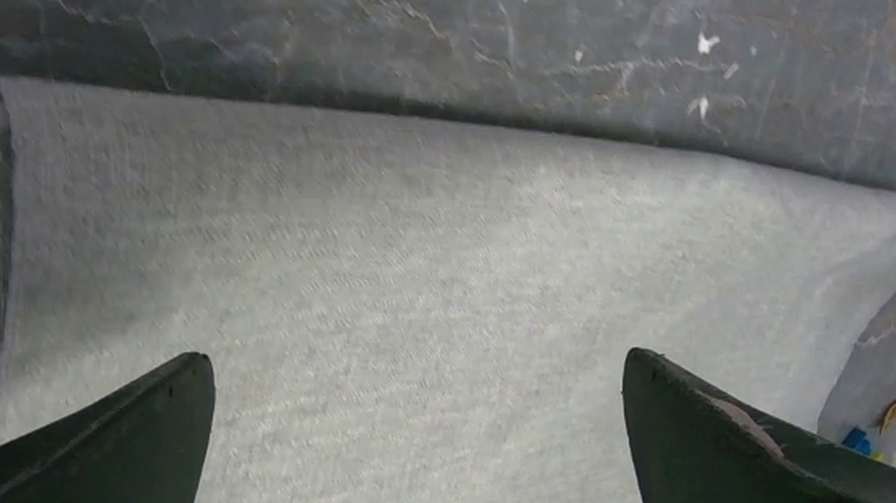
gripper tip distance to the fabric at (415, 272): 74 mm
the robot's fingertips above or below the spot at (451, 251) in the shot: below
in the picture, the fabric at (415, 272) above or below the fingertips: above
